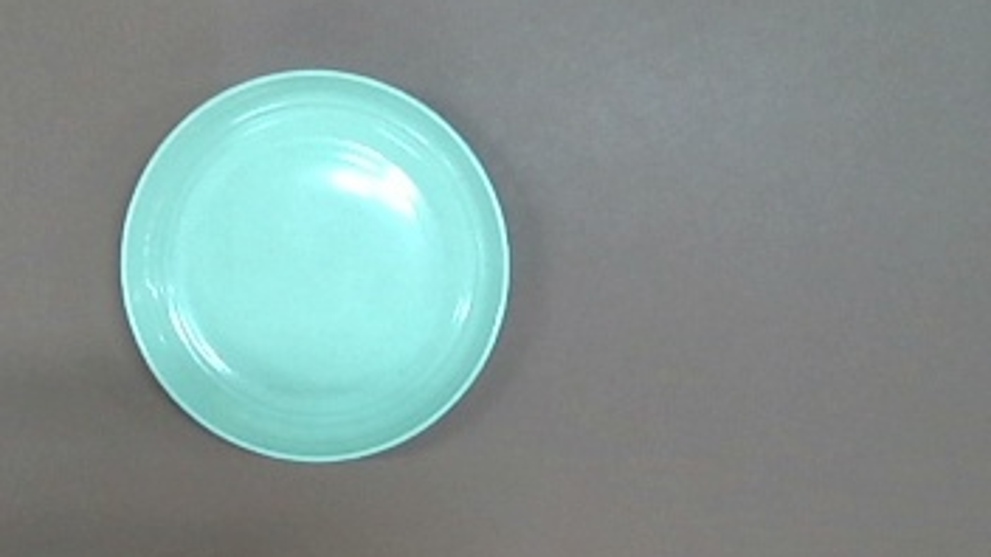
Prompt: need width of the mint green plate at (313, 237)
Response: 19.8 centimeters, roughly.

